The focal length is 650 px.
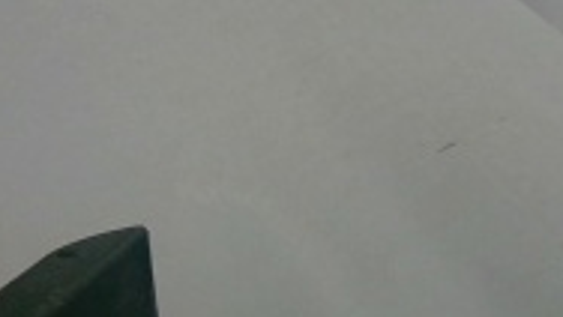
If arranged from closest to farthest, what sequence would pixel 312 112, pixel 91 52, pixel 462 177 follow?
1. pixel 462 177
2. pixel 312 112
3. pixel 91 52

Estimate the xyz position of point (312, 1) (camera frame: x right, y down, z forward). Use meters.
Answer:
(0.011, -0.051, 0.217)

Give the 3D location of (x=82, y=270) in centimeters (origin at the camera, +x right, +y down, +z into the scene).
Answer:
(-2.3, 1.3, 8.0)

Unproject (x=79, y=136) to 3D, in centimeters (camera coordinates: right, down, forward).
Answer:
(-5.5, -0.6, 19.8)

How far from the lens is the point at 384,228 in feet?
0.544

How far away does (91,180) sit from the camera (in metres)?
0.188

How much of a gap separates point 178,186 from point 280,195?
0.028 m

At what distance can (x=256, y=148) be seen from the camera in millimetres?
186

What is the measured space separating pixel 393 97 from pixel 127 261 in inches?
4.66

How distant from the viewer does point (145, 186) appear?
0.184 metres

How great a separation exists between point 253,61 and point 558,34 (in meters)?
0.095

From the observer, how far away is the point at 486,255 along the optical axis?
0.157m

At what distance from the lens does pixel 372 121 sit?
0.186 metres

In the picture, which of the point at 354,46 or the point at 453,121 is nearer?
the point at 453,121

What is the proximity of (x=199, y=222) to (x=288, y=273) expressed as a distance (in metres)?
0.028

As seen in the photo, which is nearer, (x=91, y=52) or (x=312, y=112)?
(x=312, y=112)

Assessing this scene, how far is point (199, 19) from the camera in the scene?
21.9 centimetres

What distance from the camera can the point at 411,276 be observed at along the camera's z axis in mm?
157

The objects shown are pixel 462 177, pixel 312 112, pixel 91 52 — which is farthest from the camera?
pixel 91 52

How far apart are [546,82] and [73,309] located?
154 mm

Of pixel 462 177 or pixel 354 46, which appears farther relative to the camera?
pixel 354 46

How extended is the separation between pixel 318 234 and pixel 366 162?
25mm

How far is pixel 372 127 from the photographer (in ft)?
0.606
